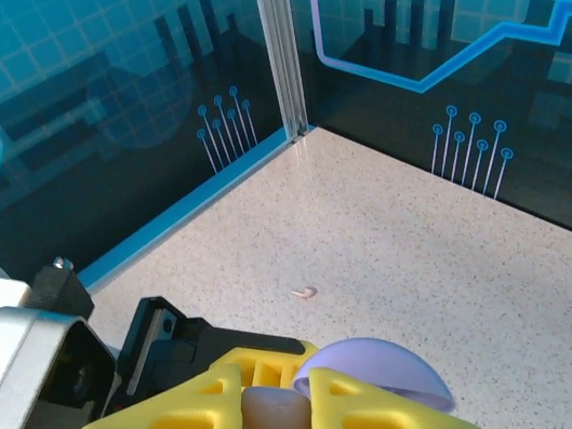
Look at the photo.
### Find how much deeper the surface at column 244, row 79 is than the surface at column 251, row 319 in this image. Use cm. Round it. Digits only.
22

### Say the depth of the surface at column 131, row 266. Use cm. Round it. Digits only.
70

### How far into the scene is the surface at column 213, row 255, counting from the camera? Use cm. Round it. Digits only.
69

